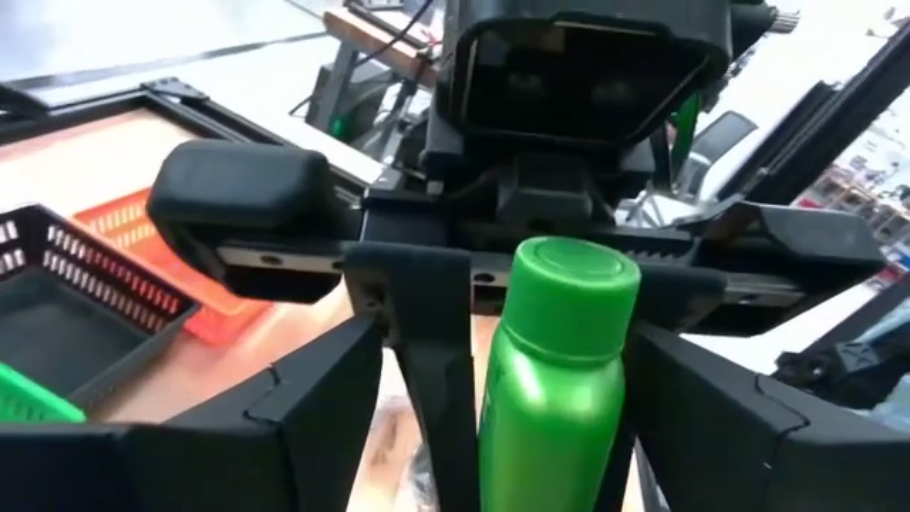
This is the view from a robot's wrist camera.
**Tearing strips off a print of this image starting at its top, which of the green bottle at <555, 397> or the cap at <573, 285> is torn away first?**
the cap

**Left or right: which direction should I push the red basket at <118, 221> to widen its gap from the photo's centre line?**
left

